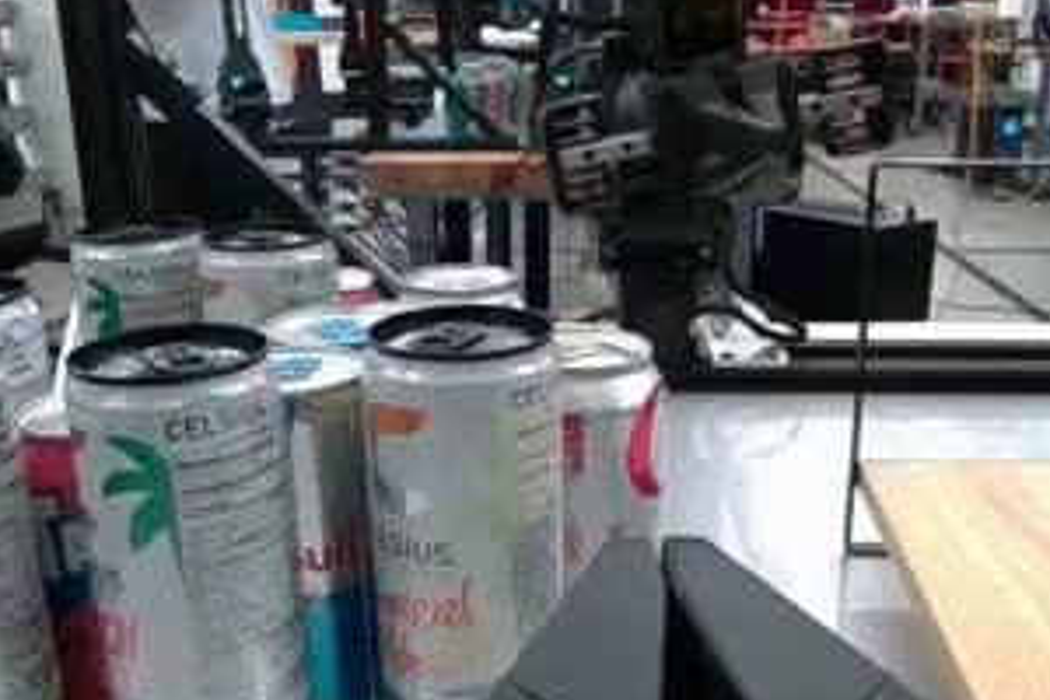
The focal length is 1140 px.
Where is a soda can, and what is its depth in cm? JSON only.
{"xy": [463, 365], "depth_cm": 31.2}
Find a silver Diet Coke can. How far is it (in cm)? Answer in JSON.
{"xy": [610, 383], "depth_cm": 40.2}
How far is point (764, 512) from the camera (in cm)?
57.8
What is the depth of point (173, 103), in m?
0.75
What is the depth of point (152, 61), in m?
0.73
